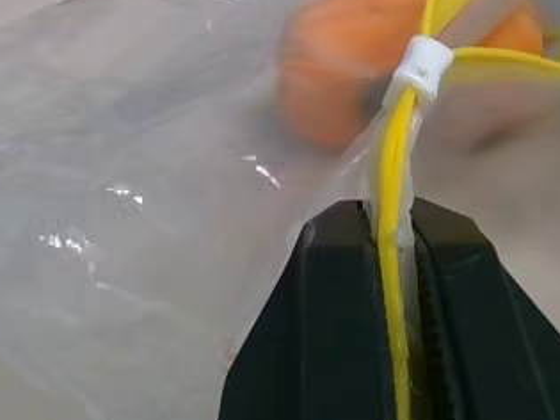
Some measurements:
estimated depth of the spot at pixel (x=386, y=289): 7.6 centimeters.
the bag seen at (x=100, y=162) camera distance: 21.4 centimeters.
farther object (the spot at pixel (x=340, y=57) | the spot at pixel (x=347, y=308)): The spot at pixel (x=340, y=57).
